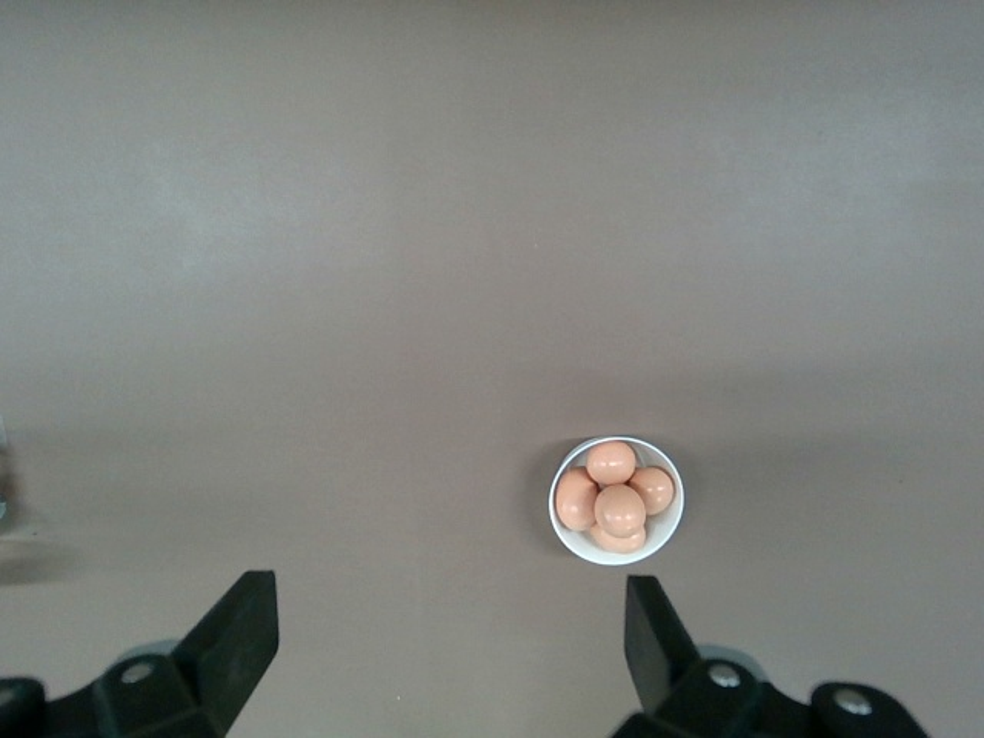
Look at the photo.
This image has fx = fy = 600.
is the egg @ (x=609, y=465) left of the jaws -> No
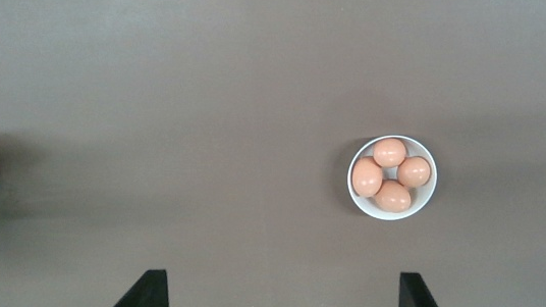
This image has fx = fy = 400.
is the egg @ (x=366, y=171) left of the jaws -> No
